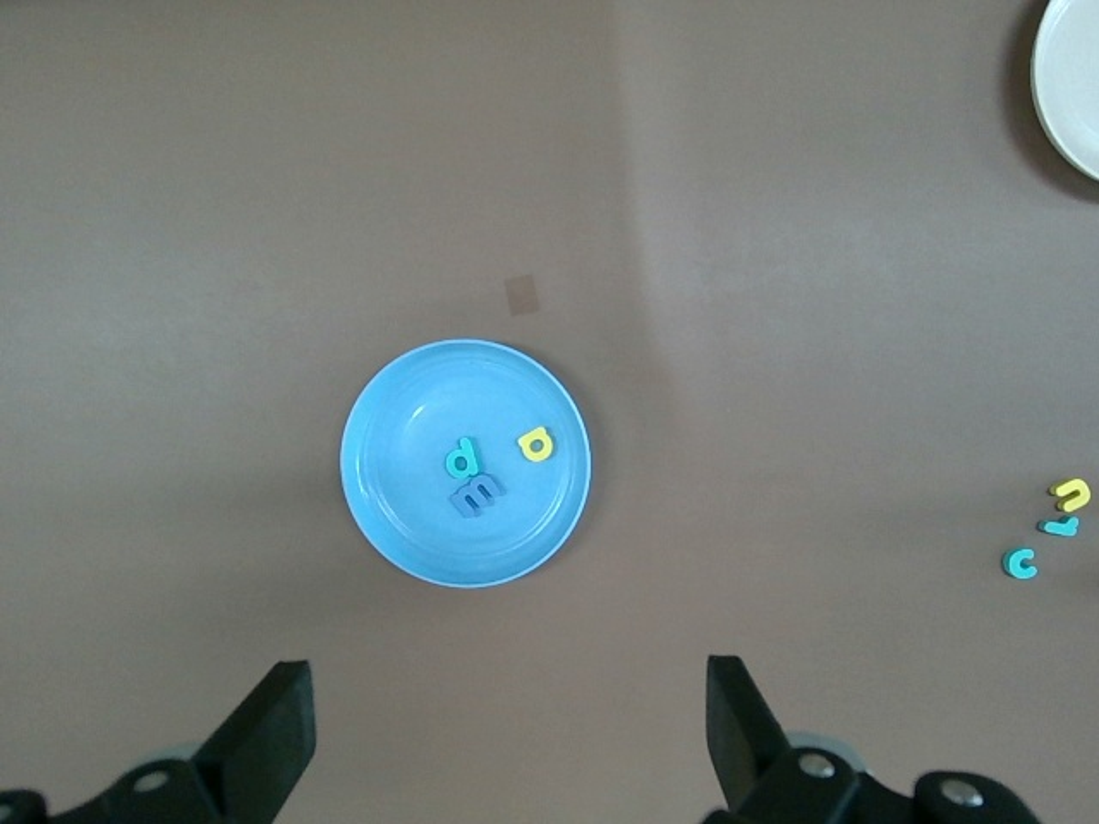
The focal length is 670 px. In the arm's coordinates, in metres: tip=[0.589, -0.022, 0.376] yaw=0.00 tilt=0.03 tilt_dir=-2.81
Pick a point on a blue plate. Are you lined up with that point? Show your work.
Blue plate: pixel (467, 450)
Where the gripper would land: (557, 450)
Error right in the image: about -0.072 m
Error up in the image: about 0.001 m
Image right, in the arm's axes = (cos(yaw), sin(yaw)) = (cos(0.00), sin(0.00)) = (1.000, 0.000)
Image up, in the arm's axes = (-sin(yaw), cos(yaw)) = (0.000, 1.000)
Move = error right * image right + error up * image up = -0.072 * (1.000, 0.000) + 0.001 * (0.000, 1.000) = (-0.072, 0.001) m
Target = tip + move = (0.589, -0.022) + (-0.072, 0.001) = (0.517, -0.021) m
Length of the move = sqrt((-0.072)^2 + 0.001^2) = 0.072 m
Lined up (within 0.02 m)? 0.072 >= 0.02, so no
